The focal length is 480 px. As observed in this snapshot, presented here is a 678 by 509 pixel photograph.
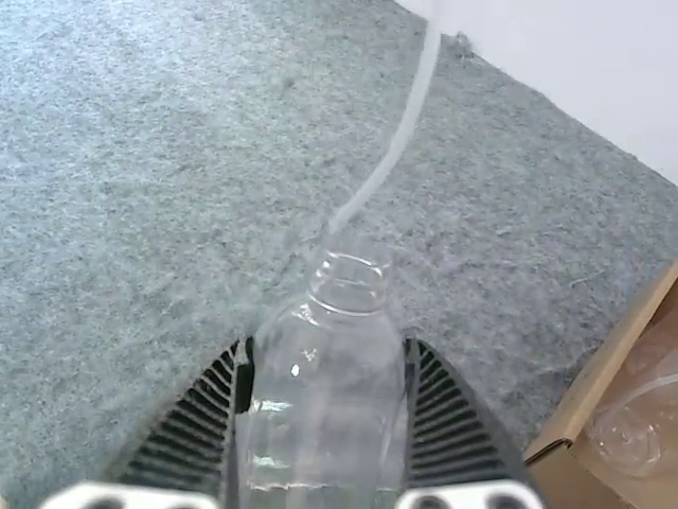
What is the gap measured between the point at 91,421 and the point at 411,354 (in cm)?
18.7

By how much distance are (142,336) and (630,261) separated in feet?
1.101

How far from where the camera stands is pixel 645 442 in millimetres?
266

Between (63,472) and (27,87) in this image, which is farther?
(27,87)

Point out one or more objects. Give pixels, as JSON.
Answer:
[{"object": "open bottle", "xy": [317, 414]}]

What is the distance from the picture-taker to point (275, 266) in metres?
0.302

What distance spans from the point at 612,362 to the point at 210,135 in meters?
0.309

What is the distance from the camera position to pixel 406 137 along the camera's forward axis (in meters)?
0.402

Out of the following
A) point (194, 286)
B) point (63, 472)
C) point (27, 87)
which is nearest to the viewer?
point (63, 472)

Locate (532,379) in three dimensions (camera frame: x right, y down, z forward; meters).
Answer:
(0.108, 0.073, 0.282)

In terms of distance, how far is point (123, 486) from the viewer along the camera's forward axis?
0.074 metres

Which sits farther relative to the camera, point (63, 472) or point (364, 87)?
point (364, 87)

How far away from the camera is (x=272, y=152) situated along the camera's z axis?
0.367 metres

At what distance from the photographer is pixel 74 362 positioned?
0.816 ft

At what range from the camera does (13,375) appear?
24.0 centimetres

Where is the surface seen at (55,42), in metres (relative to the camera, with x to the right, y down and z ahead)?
(-0.258, -0.187, 0.420)

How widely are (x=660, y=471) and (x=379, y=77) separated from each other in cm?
37.2

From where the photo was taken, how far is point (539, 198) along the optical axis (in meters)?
0.381
